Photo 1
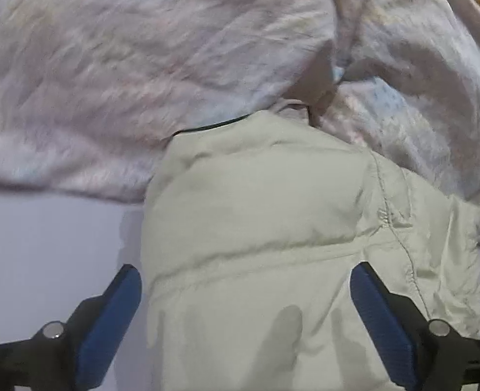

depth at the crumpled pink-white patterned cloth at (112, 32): 213 millimetres
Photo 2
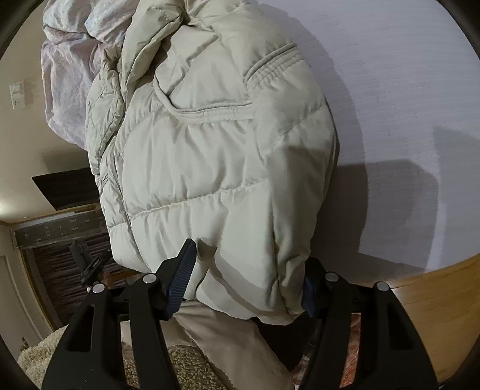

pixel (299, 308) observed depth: 92 millimetres
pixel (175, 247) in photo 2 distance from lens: 146 millimetres
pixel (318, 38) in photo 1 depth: 258 millimetres
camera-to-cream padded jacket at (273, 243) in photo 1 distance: 170 millimetres
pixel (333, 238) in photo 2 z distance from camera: 105 millimetres
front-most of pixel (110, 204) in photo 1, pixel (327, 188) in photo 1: pixel (327, 188) in photo 1
